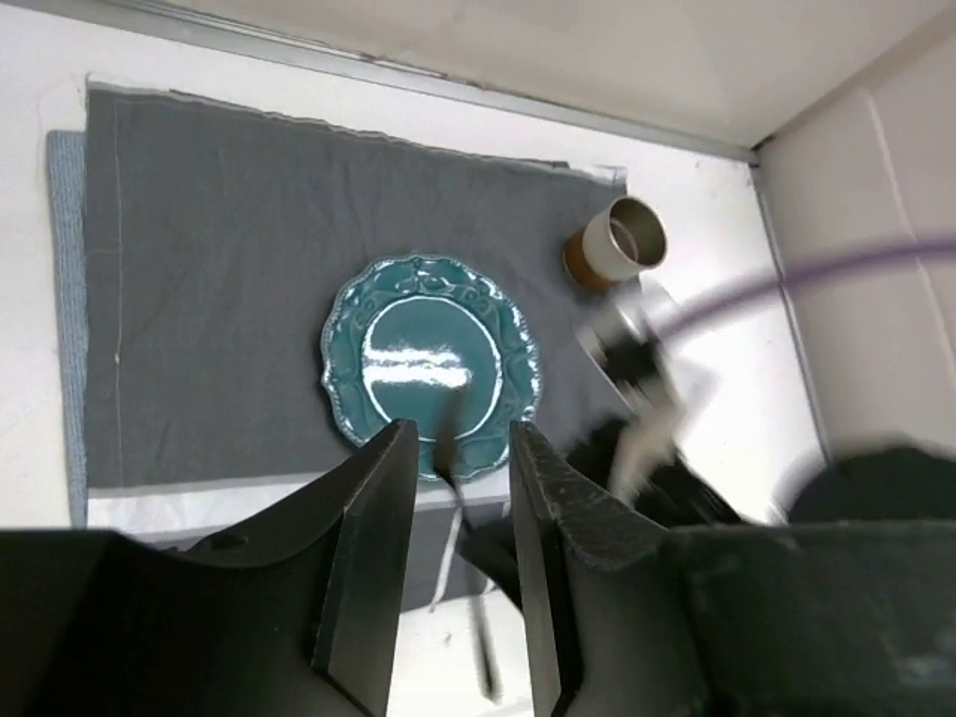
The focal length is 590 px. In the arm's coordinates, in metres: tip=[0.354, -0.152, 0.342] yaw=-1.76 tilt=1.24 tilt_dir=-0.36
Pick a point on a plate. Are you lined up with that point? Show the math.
Plate: at (433, 366)
Spot straight below the gripper: (270, 511)
Offset right in the picture ≈ 0.125 m
Offset up in the picture ≈ 0.129 m
Picture right, in the arm's axes = (cos(yaw), sin(yaw)) = (cos(-1.76), sin(-1.76)) = (-0.188, -0.982)
Picture up, in the arm's axes = (-sin(yaw), cos(yaw)) = (0.982, -0.188)
Move = offset right × picture right + offset up × picture up = 0.125 × (-0.188, -0.982) + 0.129 × (0.982, -0.188) = (0.103, -0.147) m
Goal = tip + move = (0.354, -0.152) + (0.103, -0.147) = (0.457, -0.299) m
Length of the move = √(0.103² + (-0.147)²) = 0.179 m
Lined up (within 0.02 m)? 0.179 ≥ 0.02, so no
